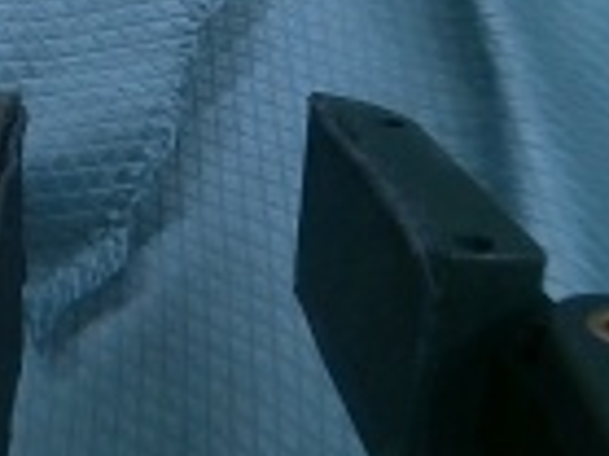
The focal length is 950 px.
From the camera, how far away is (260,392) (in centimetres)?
10.6

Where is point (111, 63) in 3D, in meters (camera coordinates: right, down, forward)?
(-0.025, -0.022, 0.124)

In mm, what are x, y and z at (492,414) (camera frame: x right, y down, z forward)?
(13, 14, 80)

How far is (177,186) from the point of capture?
12.3 centimetres

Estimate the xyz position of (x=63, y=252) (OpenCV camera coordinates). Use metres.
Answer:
(-0.029, 0.003, 0.113)

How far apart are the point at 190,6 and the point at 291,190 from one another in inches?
1.20

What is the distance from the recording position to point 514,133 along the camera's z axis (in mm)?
128

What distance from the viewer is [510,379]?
7.8 centimetres

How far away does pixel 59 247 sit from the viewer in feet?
0.370

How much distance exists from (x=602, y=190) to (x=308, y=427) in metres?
0.049

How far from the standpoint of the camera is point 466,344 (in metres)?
0.078

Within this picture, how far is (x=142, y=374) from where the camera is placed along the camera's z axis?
0.106 m

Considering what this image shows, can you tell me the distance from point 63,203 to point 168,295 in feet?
0.056

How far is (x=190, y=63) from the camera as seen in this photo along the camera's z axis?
5.14 inches

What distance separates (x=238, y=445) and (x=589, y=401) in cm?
4.5

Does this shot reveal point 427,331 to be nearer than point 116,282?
Yes

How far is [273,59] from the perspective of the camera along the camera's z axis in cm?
13.7

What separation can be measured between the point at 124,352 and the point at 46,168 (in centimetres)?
2.5
